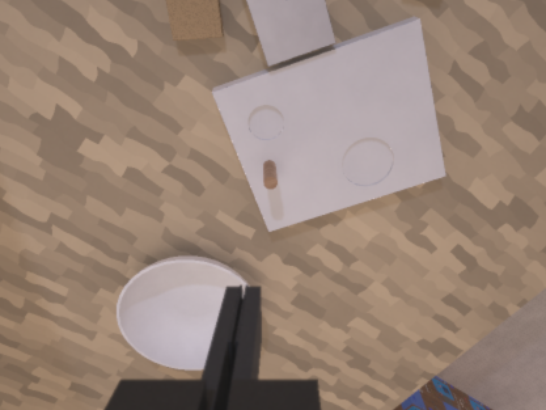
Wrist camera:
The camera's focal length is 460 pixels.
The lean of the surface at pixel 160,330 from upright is 47°.
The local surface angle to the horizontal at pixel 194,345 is 48°.
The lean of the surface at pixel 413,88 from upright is 90°.
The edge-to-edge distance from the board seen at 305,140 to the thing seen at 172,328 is 0.054 metres.
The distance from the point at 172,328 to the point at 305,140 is 0.276 metres.
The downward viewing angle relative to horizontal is 63°.
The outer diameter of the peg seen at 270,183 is 0.012 metres.
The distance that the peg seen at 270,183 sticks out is 0.039 metres.
